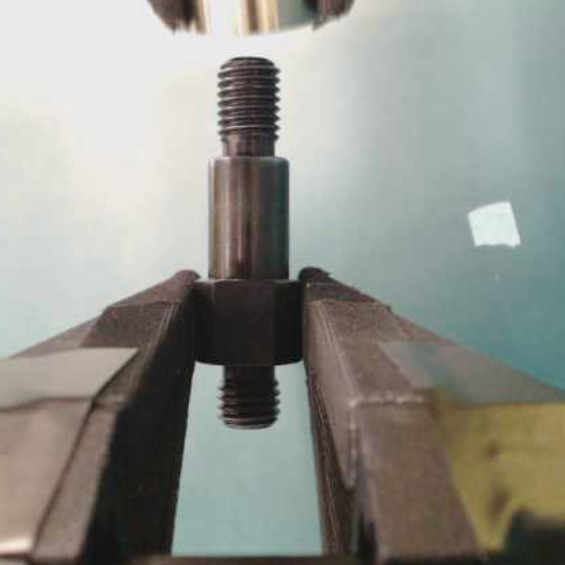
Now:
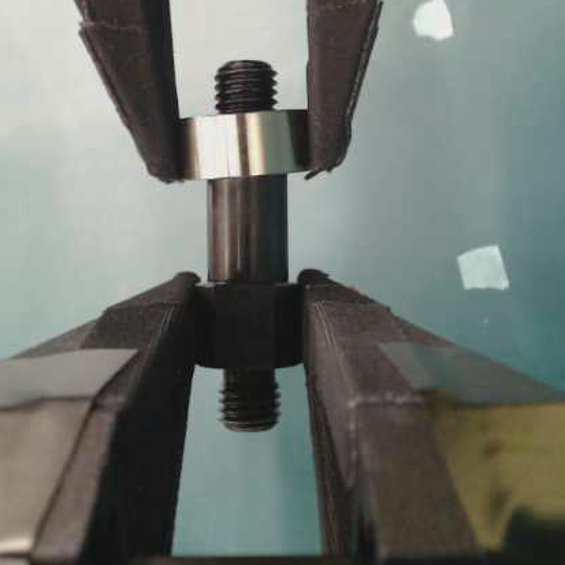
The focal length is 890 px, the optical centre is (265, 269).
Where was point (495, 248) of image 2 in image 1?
[507, 204]
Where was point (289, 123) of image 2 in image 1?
moved
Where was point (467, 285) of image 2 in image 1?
[477, 241]
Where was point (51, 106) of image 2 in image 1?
[55, 60]
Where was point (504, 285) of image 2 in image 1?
[515, 241]
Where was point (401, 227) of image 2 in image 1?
[411, 184]
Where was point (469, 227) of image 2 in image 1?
[480, 184]
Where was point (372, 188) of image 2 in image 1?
[382, 144]
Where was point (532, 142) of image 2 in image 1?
[545, 99]
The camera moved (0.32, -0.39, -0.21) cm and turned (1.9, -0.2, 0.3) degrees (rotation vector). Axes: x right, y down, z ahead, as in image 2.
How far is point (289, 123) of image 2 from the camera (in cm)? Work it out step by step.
In image 1: it moved, so can't triangulate
Estimated depth ≈ 15.8 cm
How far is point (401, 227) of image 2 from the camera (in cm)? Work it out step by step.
In image 1: (411, 184)
Lens distortion: small
Without the rotation = (411, 184) rotated by (-1.9, 0.2, -0.3) degrees = (413, 213)
Shift in y = 213 - 227 = -14 px
Pixels from centre = 213 - 269 = -56 px
Depth = (focal length · move down - pixels from centre · move ahead) / shift = (890 · (-0.39) - (-56) · (-0.21)) / (-14) = (-347.1 - 11.76) / (-14) = -358.86 / (-14) = 25.6 cm
